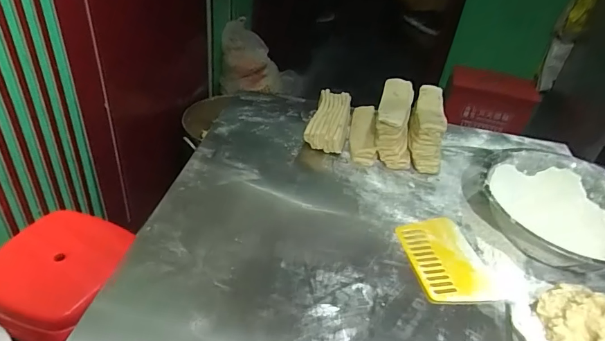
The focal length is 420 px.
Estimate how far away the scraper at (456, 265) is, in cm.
66.1
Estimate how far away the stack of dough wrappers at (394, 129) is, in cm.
89.3
